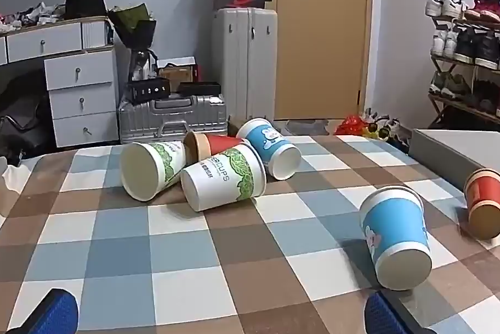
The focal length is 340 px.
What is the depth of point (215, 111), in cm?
145.7
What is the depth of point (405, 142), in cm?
177.8
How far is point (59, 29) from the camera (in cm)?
133.7
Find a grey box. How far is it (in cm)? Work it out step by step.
Pixel: (167, 120)
Endpoints: (119, 122), (227, 114)
Size in the image = √((227 - 119)² + (122 - 114)²) = 108 px
Physical size ≈ 48.1 cm
Distance = focal length · physical size / size in the image = 340 · 48.1 / 108 = 151.4 cm
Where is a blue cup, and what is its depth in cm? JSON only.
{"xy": [392, 211], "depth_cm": 28.6}
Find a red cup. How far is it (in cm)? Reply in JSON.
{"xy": [484, 187], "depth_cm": 34.5}
